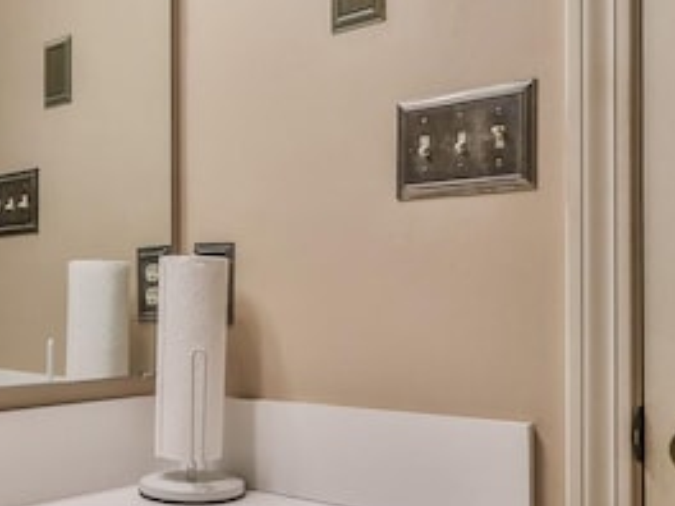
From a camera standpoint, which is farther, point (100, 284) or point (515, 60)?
point (100, 284)

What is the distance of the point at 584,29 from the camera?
3.33 feet

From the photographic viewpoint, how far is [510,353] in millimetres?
1066

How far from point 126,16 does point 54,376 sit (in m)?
0.56

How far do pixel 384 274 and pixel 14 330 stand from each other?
507 millimetres

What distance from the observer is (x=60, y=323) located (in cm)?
122

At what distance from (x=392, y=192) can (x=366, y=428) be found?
30cm

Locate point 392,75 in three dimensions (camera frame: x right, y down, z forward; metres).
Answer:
(0.06, -0.22, 1.15)

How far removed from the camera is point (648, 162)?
995 mm

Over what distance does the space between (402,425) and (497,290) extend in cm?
21

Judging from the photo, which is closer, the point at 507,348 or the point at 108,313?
the point at 507,348

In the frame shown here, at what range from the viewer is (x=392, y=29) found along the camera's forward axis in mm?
1151

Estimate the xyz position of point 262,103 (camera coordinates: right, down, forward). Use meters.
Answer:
(-0.11, -0.22, 1.28)

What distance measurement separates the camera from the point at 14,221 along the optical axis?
3.85 ft

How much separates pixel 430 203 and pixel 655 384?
1.04 ft

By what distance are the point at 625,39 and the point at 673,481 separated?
18.0 inches

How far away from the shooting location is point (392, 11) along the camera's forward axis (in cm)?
115

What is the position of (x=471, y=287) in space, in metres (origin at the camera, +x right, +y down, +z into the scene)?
(0.15, 0.04, 1.09)

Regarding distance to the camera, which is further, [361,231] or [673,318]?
[361,231]

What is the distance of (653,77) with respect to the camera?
99 centimetres

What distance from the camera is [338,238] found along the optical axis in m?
1.19
